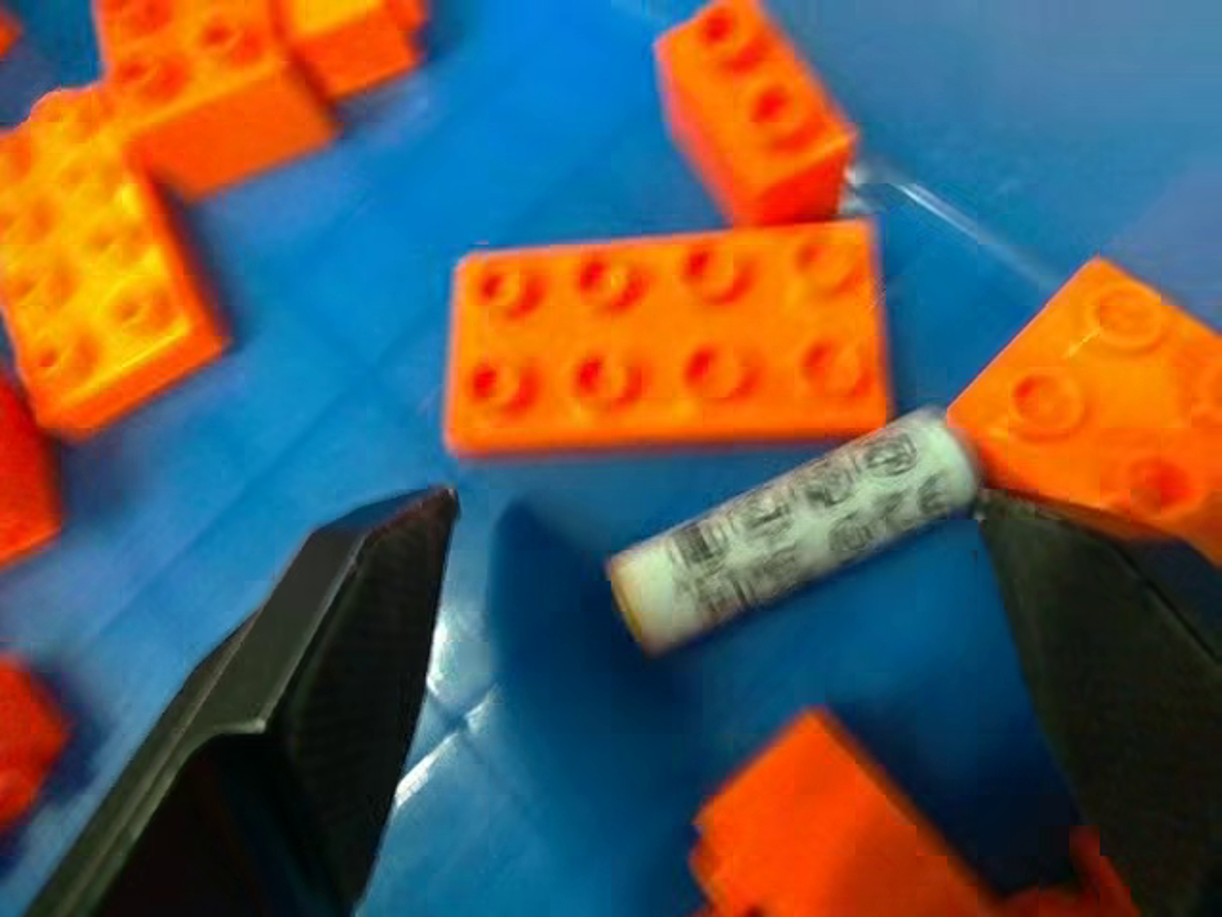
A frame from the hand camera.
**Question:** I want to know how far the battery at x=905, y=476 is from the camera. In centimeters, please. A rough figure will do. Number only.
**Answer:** 10

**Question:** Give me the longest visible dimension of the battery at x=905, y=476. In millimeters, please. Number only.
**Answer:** 49

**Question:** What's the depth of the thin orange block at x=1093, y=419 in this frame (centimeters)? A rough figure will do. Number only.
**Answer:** 9

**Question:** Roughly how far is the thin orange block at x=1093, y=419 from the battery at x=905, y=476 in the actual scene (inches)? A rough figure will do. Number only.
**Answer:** 1

